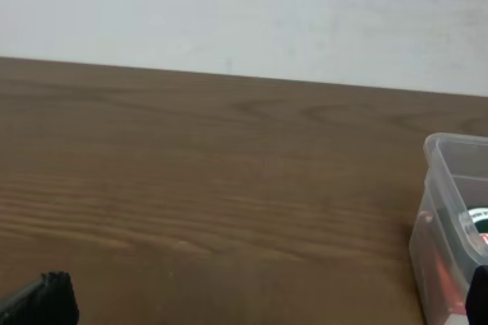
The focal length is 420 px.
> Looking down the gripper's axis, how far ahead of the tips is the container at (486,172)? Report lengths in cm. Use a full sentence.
The forward offset of the container at (486,172) from the gripper's fingertips along the approach axis is 20.1 centimetres.
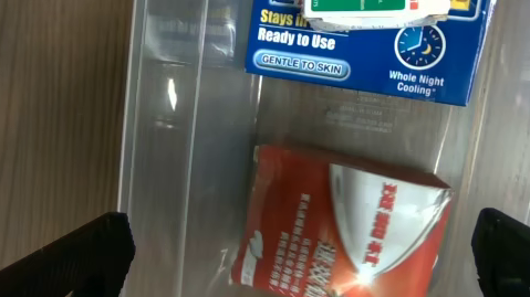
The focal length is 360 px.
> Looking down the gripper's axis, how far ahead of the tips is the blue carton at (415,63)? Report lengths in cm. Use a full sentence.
The forward offset of the blue carton at (415,63) from the gripper's fingertips along the approach axis is 7.5 centimetres.
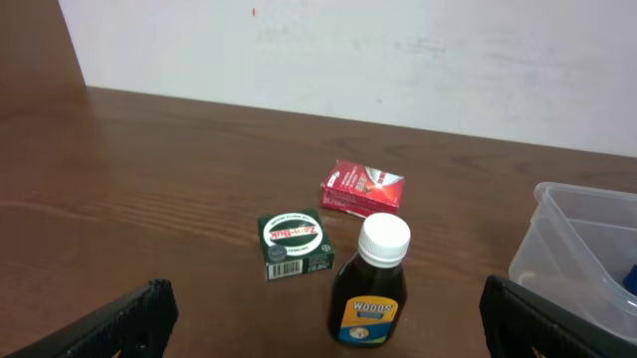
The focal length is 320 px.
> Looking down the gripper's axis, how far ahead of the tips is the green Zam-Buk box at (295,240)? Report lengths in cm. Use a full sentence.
The forward offset of the green Zam-Buk box at (295,240) from the gripper's fingertips along the approach axis is 17.4 centimetres.
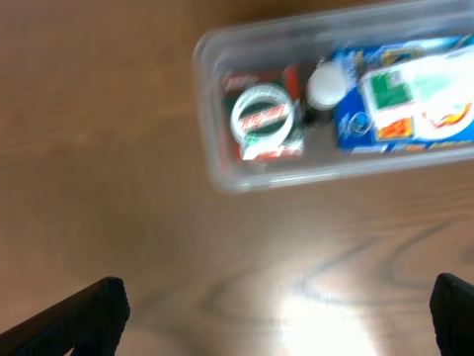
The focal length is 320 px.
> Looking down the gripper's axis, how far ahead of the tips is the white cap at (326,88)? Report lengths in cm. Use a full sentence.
The forward offset of the white cap at (326,88) from the gripper's fingertips along the approach axis is 17.7 centimetres.
